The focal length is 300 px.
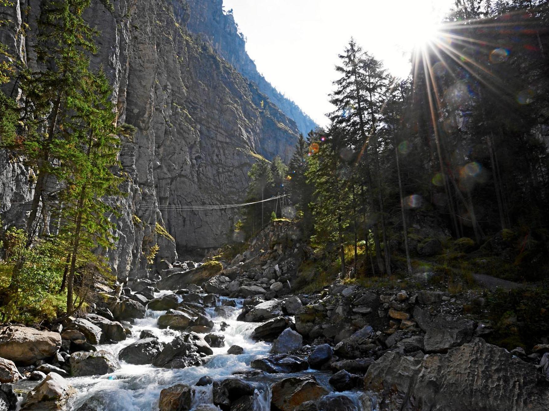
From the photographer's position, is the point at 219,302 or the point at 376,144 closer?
the point at 376,144

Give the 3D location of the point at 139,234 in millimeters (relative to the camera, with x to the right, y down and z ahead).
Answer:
(-16849, 3644, 37188)

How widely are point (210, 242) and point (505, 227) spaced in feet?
212

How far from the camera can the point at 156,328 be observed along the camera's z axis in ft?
57.3

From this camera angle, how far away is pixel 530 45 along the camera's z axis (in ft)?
62.3

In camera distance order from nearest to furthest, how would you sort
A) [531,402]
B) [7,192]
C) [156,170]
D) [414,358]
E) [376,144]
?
[531,402] < [414,358] < [7,192] < [376,144] < [156,170]

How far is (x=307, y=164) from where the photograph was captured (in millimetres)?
40825

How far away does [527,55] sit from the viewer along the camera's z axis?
19.1 m

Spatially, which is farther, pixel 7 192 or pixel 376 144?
pixel 376 144

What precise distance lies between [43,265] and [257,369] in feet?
30.3

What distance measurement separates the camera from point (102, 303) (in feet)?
60.4

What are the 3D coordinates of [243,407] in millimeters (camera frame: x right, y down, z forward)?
(-854, 5458, 8176)

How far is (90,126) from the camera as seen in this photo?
1538 cm

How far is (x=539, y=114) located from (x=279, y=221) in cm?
2625

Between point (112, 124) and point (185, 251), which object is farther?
point (185, 251)

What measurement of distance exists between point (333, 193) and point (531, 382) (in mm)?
16471

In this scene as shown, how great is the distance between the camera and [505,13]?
2085cm

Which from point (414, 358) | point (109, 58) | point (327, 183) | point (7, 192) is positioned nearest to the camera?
point (414, 358)

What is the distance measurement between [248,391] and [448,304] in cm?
904

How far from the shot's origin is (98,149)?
50.6 ft

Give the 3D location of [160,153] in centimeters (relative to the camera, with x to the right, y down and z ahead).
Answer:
(-2728, -1255, 7181)

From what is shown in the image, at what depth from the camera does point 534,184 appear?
69.8ft

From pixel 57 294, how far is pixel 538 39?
29.8m
